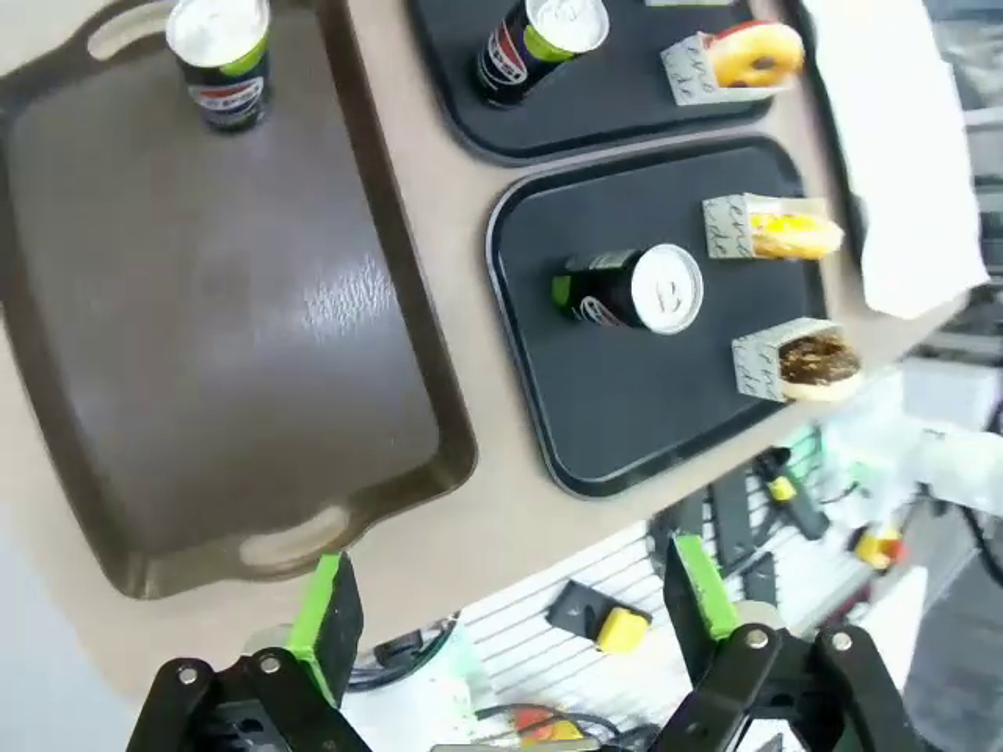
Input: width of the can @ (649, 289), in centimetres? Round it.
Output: 5 cm.
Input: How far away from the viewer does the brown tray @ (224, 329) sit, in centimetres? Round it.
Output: 34 cm.
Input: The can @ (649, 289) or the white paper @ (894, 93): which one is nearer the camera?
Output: The can.
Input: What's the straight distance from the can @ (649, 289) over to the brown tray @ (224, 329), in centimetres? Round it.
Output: 27 cm.
